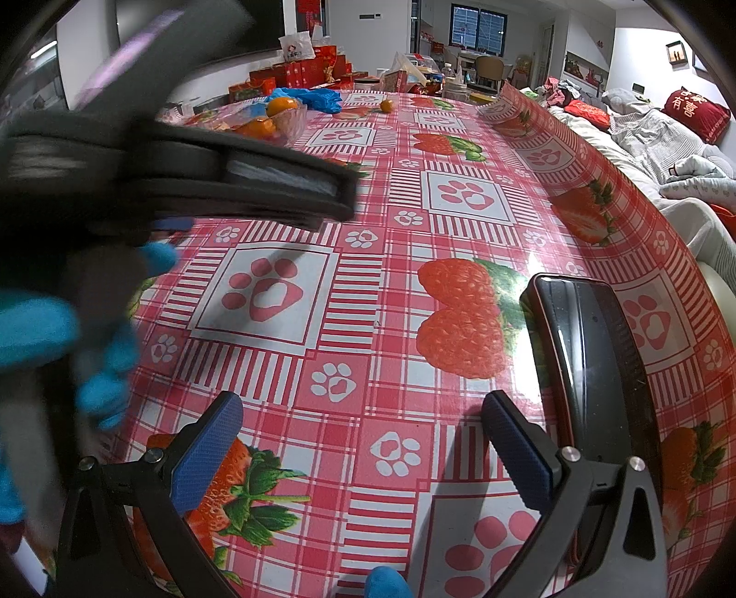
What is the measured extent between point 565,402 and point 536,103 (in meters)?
0.42

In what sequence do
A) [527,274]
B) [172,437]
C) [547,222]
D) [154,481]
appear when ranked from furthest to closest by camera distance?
[547,222] > [527,274] > [172,437] > [154,481]

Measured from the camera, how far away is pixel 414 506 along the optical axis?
0.09 metres

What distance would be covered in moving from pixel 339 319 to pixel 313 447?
2.41 inches

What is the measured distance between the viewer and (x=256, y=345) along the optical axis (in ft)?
0.42

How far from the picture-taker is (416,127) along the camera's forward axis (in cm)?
31.5

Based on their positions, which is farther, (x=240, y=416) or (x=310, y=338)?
(x=310, y=338)

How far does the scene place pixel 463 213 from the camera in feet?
0.63

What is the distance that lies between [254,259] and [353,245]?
61 millimetres

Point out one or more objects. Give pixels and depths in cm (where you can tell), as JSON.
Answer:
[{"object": "sofa", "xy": [666, 137]}, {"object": "bowl", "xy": [279, 121], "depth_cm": 21.5}]

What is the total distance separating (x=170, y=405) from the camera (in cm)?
10.9

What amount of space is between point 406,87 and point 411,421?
1.05 metres

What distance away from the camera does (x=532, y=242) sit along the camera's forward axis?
174 mm

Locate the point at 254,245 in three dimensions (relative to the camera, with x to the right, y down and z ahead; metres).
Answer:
(-0.069, -0.045, 0.170)

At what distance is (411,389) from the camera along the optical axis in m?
0.12

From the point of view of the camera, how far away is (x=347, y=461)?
9.9cm

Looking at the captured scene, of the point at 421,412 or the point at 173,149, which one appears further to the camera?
the point at 421,412

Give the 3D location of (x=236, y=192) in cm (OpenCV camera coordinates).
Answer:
(-3.3, -3.2, 6.5)
